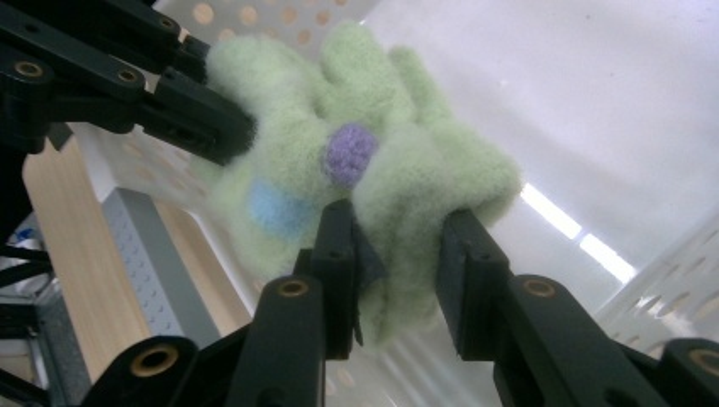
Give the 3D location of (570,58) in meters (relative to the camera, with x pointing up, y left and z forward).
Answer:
(0.066, -0.096, 0.166)

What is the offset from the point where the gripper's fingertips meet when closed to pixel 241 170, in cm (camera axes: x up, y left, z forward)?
(1.7, 4.5, 0.1)

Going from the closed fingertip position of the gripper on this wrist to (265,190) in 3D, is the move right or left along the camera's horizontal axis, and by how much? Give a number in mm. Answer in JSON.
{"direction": "left", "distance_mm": 32}

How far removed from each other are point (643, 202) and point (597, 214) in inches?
0.63

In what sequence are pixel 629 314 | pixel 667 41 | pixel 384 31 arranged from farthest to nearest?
pixel 384 31 → pixel 667 41 → pixel 629 314

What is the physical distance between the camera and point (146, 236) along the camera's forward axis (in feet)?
0.408

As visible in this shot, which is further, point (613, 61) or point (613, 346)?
point (613, 61)

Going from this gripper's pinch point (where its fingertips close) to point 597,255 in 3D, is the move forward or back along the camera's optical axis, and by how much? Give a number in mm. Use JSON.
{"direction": "forward", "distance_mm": 28}

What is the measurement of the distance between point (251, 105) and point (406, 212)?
56mm

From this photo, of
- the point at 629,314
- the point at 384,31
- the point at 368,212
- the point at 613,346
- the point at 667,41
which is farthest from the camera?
the point at 384,31

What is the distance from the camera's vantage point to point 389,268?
0.291ft

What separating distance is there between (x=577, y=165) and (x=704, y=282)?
58mm

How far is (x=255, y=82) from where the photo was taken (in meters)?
0.105

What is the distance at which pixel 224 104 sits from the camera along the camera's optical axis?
108mm

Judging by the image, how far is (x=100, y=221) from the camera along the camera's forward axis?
26.3 centimetres

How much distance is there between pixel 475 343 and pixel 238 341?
0.150 ft

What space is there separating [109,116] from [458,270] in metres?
0.112

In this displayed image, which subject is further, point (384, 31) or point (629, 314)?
point (384, 31)

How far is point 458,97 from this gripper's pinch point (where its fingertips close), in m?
0.100

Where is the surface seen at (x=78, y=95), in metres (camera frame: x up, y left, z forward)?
(0.031, 0.080, 0.105)

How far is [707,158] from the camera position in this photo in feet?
0.445

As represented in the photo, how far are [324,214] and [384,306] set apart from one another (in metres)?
0.027

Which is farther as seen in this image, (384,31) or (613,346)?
(384,31)

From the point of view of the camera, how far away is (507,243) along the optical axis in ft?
0.506

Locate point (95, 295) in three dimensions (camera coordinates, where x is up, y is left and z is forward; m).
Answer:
(-0.061, 0.174, 0.242)

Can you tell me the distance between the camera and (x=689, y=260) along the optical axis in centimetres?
12.9

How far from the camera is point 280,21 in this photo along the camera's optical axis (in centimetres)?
19.4
